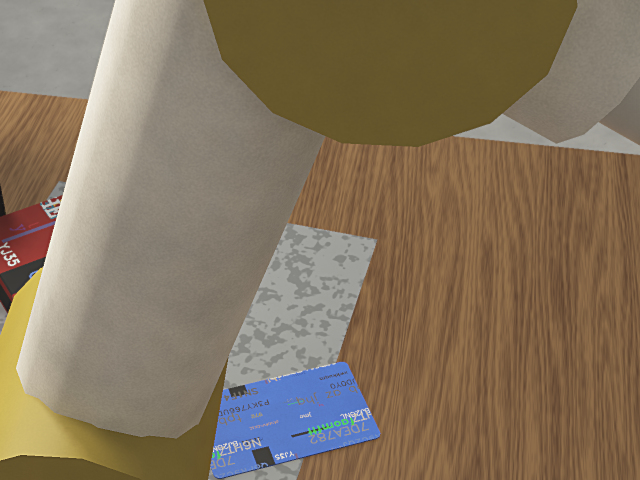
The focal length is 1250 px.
Find the depth of the spot at <339, 222>. Answer in a sentence. The photo places the spot at <339, 222> at a depth of 0.745 metres.
Find the depth of the card seen at <290, 419>. Answer in a sentence. The photo places the card seen at <290, 419> at a depth of 0.629 metres.
Find the depth of the spot at <406, 288>. Answer in a sentence. The photo places the spot at <406, 288> at a depth of 0.703 metres.
Find the depth of the spot at <508, 474>. Answer in a sentence. The photo places the spot at <508, 474> at a depth of 0.607 metres.
